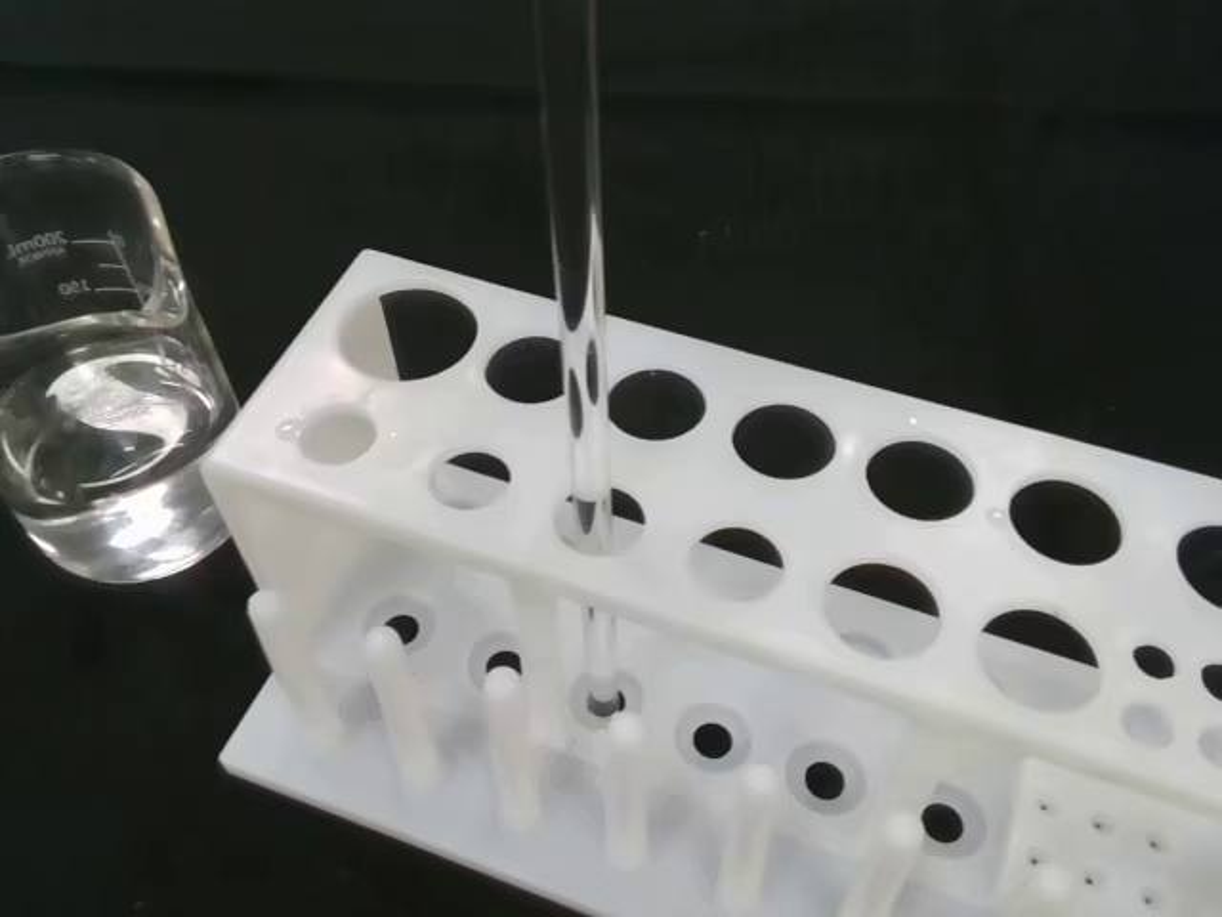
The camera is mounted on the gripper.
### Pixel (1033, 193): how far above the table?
Roughly 0.0 cm.

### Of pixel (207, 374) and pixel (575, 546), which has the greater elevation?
Pixel (575, 546).

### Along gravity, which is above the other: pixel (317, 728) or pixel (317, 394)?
Pixel (317, 394).

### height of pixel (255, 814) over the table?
Roughly 0.0 cm.

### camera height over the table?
Roughly 28.0 cm.

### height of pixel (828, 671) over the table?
Roughly 9.0 cm.

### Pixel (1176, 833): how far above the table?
Roughly 2.2 cm.

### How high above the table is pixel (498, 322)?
Roughly 8.8 cm.

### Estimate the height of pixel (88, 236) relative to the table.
Roughly 7.1 cm.

